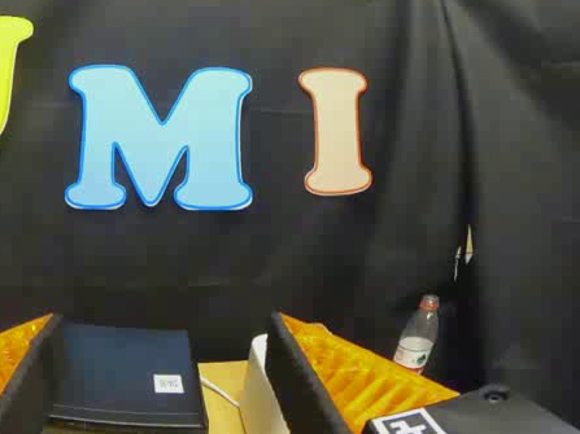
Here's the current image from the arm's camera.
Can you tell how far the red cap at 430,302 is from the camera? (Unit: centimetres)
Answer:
Estimated at 63.2 centimetres.
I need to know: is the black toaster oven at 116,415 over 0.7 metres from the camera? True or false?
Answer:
false
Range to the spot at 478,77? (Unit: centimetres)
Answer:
Maybe 82.6 centimetres.
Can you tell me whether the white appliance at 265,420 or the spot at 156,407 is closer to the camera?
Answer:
The spot at 156,407, it seems.
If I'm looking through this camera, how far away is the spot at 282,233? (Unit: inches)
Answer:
The camera is 31.4 inches from the spot at 282,233.
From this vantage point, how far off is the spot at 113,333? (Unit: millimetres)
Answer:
I'd say 482 millimetres.
